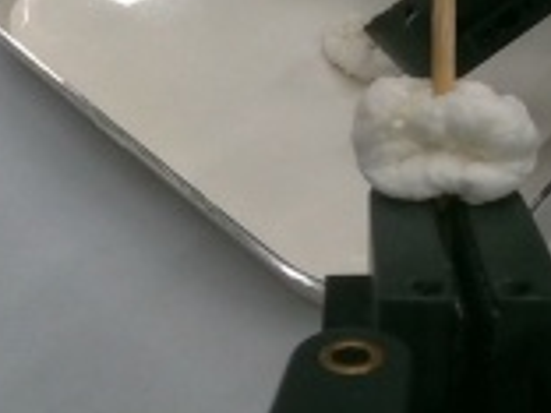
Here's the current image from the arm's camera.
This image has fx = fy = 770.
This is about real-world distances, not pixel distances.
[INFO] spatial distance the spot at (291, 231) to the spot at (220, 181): 21 mm
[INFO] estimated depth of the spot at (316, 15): 214 mm
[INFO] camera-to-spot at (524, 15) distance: 166 mm
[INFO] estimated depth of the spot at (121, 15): 209 mm
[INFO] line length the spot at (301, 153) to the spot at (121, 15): 65 mm
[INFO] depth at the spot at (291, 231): 171 mm
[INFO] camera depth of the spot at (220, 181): 177 mm
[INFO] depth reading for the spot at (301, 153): 184 mm
